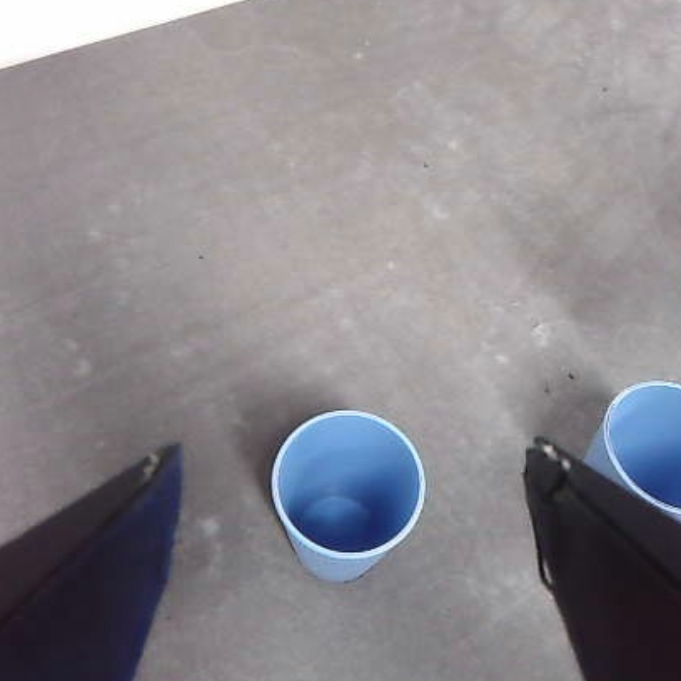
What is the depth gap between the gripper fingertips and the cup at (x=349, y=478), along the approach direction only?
12.2 inches more.
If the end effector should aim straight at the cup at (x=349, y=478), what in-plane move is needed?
It needs 0.2 inches to the left and 7.9 inches down.
